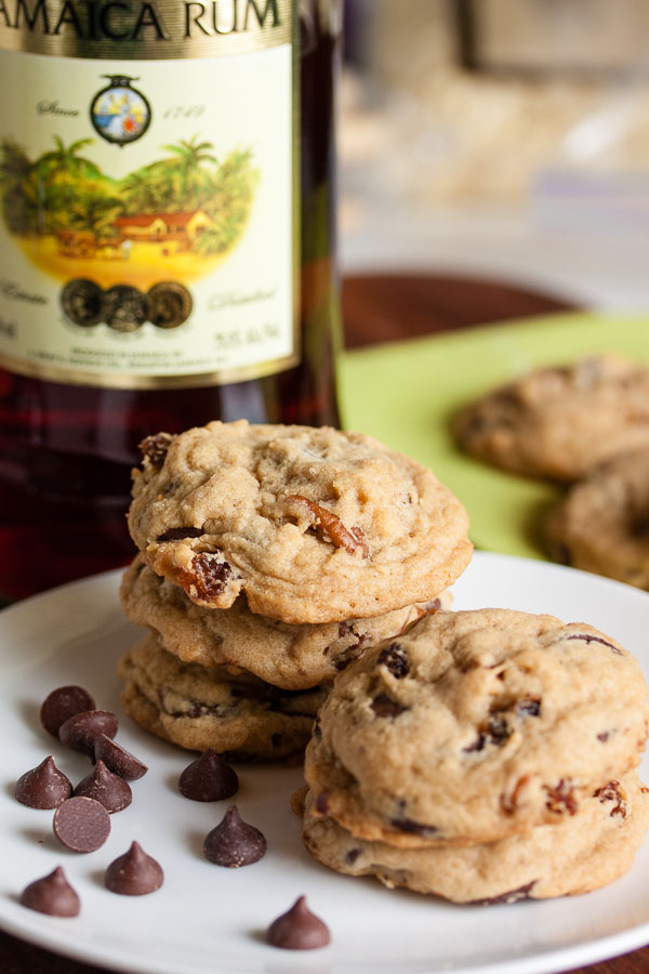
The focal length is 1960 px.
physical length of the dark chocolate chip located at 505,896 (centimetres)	1.1
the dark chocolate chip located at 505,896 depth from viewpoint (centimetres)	32.0
